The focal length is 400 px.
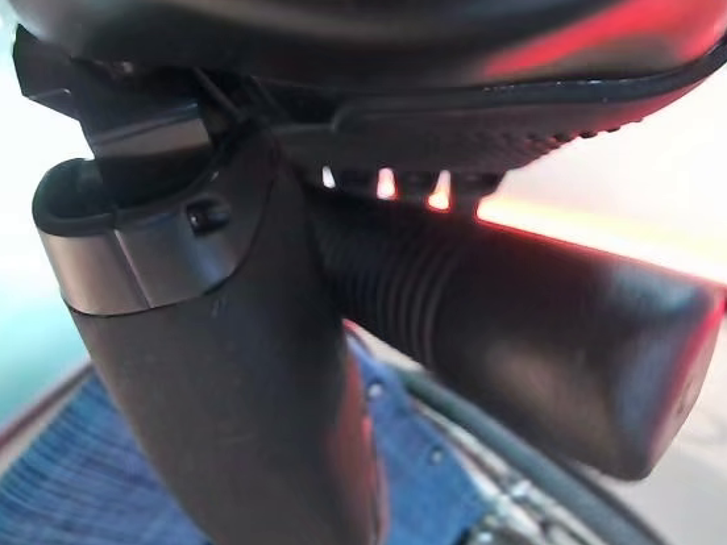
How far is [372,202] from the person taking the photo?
0.092 m

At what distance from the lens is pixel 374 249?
0.081 metres

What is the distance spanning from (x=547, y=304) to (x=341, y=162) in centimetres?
4.7

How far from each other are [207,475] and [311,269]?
42 millimetres

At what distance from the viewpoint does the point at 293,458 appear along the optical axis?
0.237 ft

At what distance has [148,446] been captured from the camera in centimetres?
6.9

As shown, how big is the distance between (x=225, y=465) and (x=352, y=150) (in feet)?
0.202

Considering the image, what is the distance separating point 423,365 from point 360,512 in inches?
1.51

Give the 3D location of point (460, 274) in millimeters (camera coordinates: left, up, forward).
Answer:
(-17, 0, 71)

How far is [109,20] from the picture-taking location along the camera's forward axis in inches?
1.79

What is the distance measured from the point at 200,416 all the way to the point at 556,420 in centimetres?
5.7

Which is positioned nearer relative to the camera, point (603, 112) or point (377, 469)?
point (603, 112)

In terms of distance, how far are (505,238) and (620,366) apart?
0.091 feet

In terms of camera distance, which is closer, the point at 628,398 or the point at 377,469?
the point at 628,398

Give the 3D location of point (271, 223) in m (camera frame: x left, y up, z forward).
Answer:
(0.015, 0.008, 0.064)

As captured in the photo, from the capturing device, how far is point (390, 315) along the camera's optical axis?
7.7 centimetres

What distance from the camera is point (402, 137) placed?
69mm

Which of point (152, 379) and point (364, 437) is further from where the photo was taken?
point (364, 437)

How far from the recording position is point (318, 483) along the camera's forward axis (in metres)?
0.076

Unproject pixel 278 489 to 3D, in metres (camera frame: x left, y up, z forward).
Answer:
(0.016, -0.041, 0.074)

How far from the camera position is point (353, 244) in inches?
3.30
